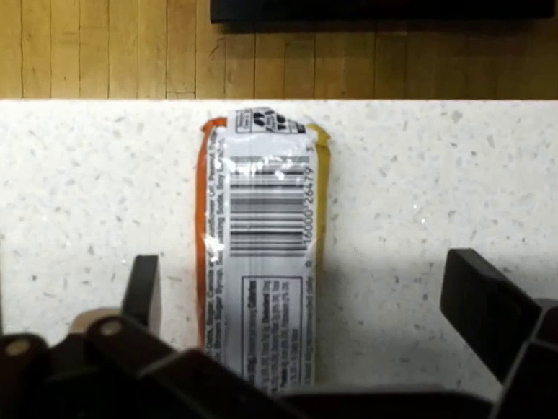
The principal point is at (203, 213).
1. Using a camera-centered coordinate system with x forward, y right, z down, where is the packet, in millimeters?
(166, 19, -18)
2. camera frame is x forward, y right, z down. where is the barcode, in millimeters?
(165, 21, -8)
